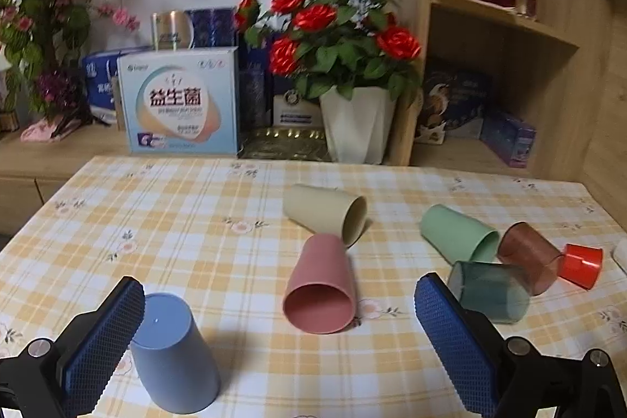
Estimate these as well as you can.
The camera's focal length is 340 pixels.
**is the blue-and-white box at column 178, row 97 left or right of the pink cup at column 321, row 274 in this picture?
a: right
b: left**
b: left

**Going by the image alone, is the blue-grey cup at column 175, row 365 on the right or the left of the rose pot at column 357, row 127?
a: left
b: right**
a: left

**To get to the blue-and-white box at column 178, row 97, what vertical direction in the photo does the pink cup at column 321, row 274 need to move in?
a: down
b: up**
b: up

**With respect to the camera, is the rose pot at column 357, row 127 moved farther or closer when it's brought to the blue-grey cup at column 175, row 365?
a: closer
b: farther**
a: closer

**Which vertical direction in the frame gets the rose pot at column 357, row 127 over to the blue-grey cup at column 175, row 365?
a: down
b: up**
a: down

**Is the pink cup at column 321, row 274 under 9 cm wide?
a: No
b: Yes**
b: Yes

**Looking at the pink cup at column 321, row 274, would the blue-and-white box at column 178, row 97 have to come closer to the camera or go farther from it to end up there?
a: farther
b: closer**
b: closer

